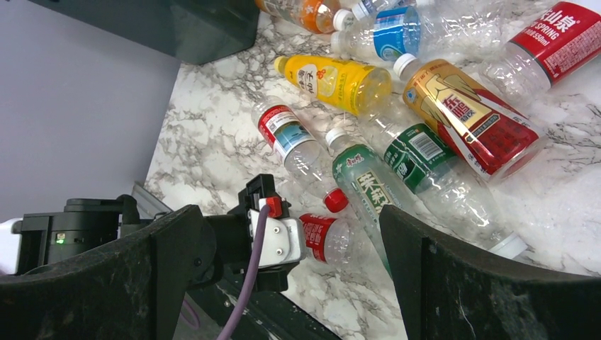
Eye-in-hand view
Input: Scanning the photo from top to bottom, which of the red label at (560,39) or the green label at (418,151) would you reach last?
Output: the green label
Input: If the image is turned a quarter turn clockwise, does the yellow bottle at (349,84) end up lower or higher than the red label at (560,39)?
Output: higher
Input: In a mirror-image copy of this photo, is the red label at (560,39) to the right or left of the yellow bottle at (349,84)?
Output: left
Input: If a banner gradually covered the image from the top down, which of the yellow bottle at (349,84) or the green label at (418,151) would be hidden first?
Output: the yellow bottle
Input: After a horizontal flip of this photo, the gripper would be on which side of the green label at (418,151): right or left?
Output: right
